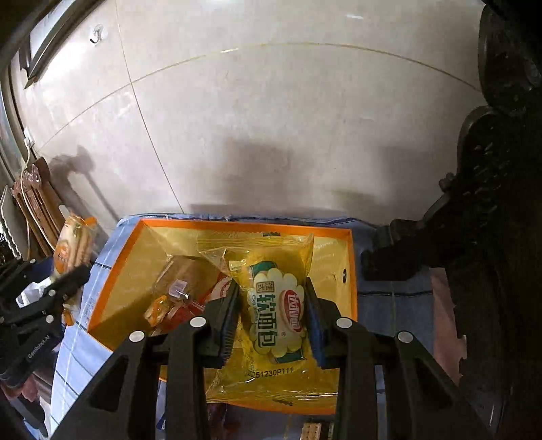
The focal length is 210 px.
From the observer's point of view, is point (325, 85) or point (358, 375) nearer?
point (358, 375)

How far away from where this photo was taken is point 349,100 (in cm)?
21.0

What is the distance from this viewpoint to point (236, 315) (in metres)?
0.095

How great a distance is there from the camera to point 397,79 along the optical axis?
0.168 meters

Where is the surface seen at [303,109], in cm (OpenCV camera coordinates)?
(4.1, -15.5, 23.3)

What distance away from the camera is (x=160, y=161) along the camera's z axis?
331mm

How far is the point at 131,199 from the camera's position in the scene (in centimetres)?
42.5

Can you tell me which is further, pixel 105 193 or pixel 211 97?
pixel 105 193

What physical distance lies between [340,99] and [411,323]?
0.351 metres

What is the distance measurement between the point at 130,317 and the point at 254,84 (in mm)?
370

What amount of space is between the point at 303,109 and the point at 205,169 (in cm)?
18.9

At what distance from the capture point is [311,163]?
29.5cm

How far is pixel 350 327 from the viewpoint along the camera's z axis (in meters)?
0.072

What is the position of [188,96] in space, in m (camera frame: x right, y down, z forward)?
(-0.118, -0.188, 0.232)

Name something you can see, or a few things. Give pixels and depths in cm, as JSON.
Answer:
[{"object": "yellow soft-bread packet", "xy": [274, 305], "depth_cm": 9.7}, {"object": "orange box", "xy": [237, 225], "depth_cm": 28.5}]

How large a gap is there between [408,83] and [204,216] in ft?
1.416

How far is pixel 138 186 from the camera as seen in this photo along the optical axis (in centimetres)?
38.6
